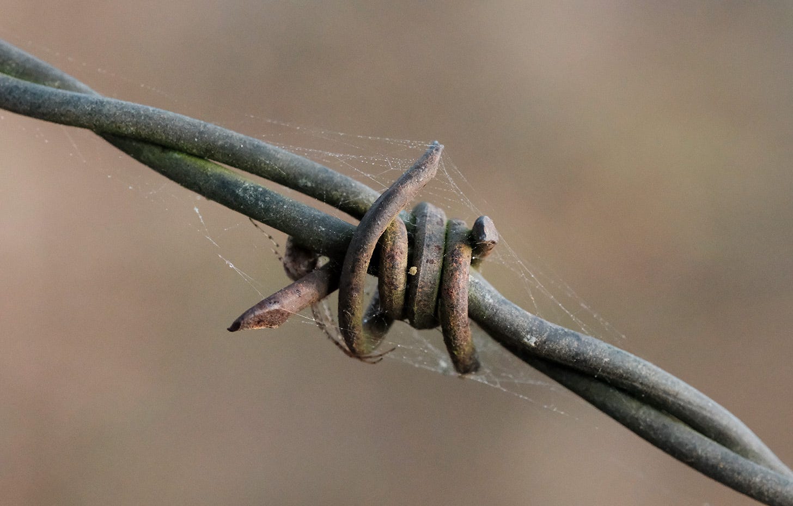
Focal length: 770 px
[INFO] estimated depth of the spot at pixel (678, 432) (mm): 57
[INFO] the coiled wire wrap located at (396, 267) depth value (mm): 50
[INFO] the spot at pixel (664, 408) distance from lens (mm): 57
